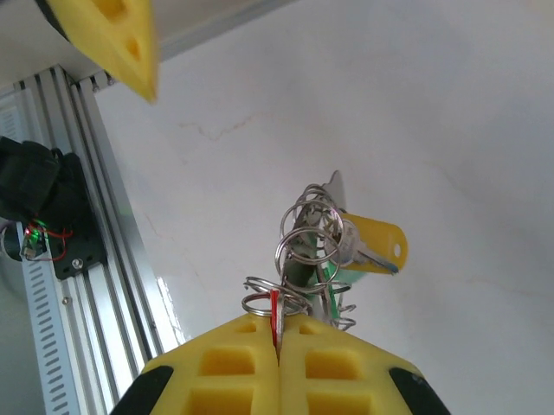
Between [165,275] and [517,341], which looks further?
[165,275]

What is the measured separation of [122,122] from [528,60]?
2.109 ft

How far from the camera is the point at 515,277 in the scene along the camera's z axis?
15.63 inches

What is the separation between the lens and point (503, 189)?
0.439m

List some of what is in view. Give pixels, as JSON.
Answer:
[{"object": "yellow-headed key", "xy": [374, 246]}]

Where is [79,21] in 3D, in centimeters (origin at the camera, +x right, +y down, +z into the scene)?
(-7.1, -6.8, 12.2)

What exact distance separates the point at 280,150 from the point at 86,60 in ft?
1.410

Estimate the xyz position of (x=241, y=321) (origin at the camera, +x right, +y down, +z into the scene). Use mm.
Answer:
(-8, 28, 84)

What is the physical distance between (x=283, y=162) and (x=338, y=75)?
0.582ft

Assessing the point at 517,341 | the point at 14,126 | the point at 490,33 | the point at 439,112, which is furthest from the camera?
the point at 14,126

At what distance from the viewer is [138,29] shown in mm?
117

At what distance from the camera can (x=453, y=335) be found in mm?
382

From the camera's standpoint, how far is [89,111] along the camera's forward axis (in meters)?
0.584

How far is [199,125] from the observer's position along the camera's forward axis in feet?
1.763

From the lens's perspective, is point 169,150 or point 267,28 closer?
point 169,150

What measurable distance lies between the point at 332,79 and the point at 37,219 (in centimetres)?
46.4

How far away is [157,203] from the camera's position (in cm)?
49.3

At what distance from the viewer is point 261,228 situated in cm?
45.9
